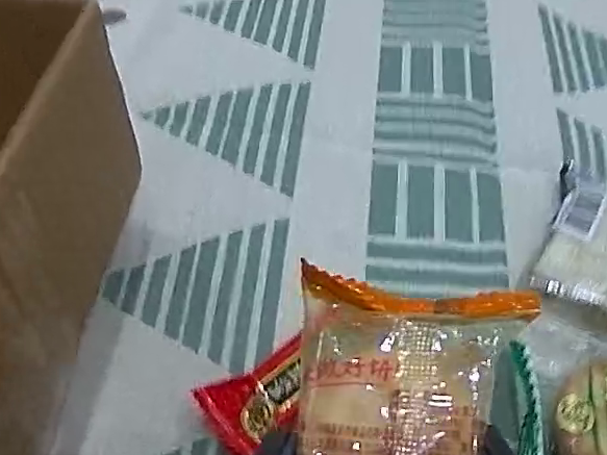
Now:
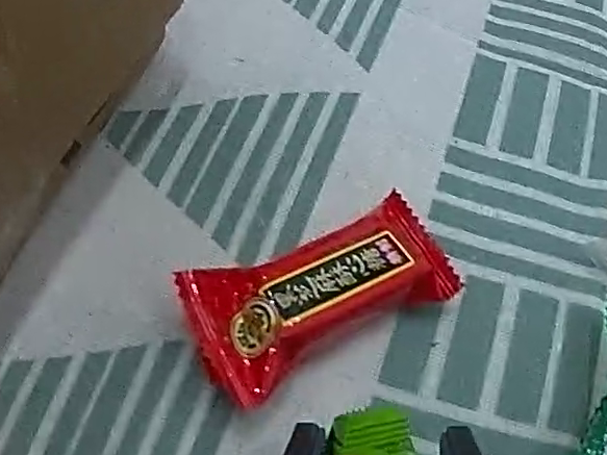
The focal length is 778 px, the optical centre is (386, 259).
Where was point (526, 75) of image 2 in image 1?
[415, 169]
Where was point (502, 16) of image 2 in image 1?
[386, 121]
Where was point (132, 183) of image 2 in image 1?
[135, 329]
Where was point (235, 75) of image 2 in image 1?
[191, 226]
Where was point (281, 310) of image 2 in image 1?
[275, 400]
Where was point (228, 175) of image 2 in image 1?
[206, 307]
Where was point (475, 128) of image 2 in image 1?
[385, 224]
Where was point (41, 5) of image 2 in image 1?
[57, 223]
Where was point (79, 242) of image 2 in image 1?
[107, 383]
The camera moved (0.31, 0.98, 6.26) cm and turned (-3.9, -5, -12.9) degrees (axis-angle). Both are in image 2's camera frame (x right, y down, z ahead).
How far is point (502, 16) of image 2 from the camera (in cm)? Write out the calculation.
In image 1: (386, 121)
Lens distortion: too large to triangulate
Depth ≈ 26.1 cm
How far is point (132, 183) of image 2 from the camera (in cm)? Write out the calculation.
In image 1: (135, 329)
Lens distortion: too large to triangulate
Depth ≈ 19.8 cm
